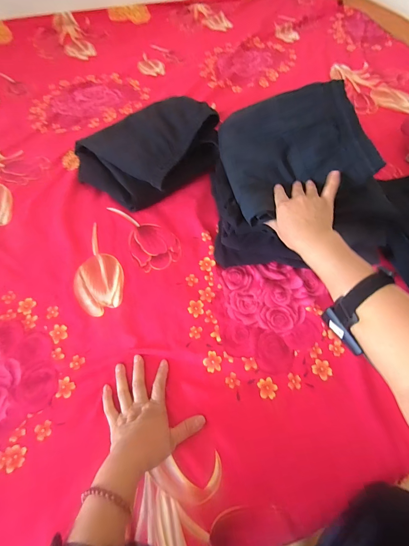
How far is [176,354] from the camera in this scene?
19.11 inches

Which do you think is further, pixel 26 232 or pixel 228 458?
pixel 26 232

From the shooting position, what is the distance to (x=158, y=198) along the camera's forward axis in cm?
64.2

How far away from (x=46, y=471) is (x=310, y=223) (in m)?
0.497

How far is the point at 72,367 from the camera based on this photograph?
0.475 m

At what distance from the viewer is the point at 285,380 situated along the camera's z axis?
1.528 ft

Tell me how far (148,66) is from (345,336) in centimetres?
112.9

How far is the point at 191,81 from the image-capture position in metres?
0.971

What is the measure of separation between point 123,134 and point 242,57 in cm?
65.1

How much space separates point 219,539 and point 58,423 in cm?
26.2

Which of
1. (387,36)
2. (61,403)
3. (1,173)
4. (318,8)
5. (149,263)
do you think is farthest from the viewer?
(318,8)

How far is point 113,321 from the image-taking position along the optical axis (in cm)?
51.5

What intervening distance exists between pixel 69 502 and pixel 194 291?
0.345 meters

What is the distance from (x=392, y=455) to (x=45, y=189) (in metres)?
0.816

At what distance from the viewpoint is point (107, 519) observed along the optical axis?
0.296 meters

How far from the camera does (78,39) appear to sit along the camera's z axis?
45.59 inches

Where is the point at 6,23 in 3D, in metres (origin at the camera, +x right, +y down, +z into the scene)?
(-0.802, -1.013, 1.146)

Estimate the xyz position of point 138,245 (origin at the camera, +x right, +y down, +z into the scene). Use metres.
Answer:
(-0.136, -0.058, 0.601)

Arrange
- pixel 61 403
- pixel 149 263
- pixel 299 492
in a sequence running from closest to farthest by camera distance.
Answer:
1. pixel 299 492
2. pixel 61 403
3. pixel 149 263

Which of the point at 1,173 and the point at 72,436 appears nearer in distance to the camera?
the point at 72,436

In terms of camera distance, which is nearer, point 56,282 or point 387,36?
point 56,282

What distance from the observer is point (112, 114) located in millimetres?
886

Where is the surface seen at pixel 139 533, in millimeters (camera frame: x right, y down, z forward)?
(-77, 308, 356)
